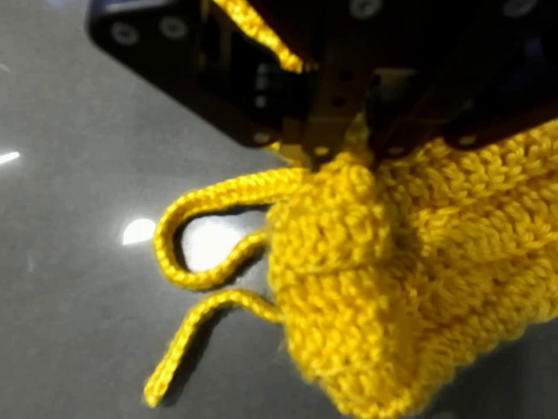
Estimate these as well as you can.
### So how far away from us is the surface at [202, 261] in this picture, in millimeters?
The camera is 177 mm from the surface at [202, 261].

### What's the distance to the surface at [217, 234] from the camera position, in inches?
7.0 in, roughly.

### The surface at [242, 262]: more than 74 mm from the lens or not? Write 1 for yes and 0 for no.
1

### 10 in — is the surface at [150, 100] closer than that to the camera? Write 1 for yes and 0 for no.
1

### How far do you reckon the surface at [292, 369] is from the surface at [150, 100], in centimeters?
About 13.1 cm, straight-line.

